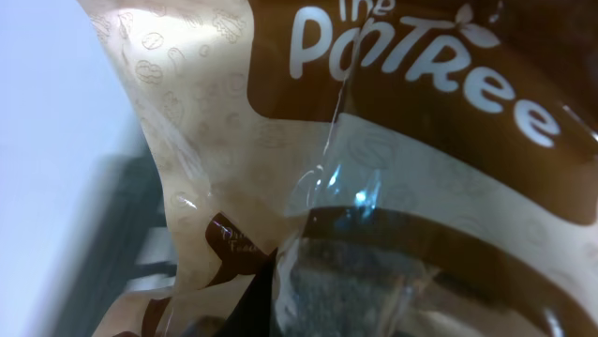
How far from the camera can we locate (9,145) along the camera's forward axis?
265 mm

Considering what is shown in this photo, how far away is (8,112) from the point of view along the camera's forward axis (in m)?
0.265

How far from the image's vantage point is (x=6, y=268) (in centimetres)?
26.6

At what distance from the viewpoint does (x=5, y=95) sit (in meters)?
0.265
